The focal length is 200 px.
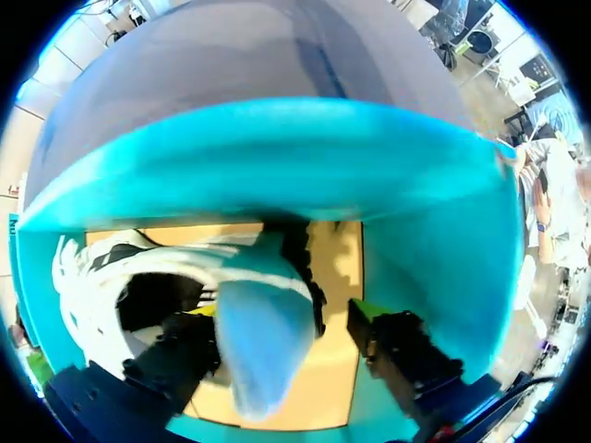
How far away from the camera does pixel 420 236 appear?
80 mm

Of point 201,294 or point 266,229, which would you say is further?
point 266,229

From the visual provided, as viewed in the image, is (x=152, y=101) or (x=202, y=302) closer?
(x=202, y=302)

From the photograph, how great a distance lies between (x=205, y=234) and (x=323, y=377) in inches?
7.29

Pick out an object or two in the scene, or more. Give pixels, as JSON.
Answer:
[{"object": "shoe", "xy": [102, 277]}]

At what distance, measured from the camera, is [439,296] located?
6.3 cm

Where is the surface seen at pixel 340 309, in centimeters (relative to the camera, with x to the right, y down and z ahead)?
(4.2, 7.5, 16.0)

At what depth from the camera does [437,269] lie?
66mm

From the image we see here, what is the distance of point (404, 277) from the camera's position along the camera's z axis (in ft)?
0.312

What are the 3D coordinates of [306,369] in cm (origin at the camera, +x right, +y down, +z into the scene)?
(1.2, 14.4, 15.7)

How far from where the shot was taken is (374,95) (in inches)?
6.84

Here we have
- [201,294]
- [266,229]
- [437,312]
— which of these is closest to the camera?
[437,312]

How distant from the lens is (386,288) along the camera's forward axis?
117mm

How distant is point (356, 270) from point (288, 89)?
19.5cm

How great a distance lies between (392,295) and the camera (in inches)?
4.22

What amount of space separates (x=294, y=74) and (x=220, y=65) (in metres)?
0.099

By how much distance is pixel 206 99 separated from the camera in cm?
17.0
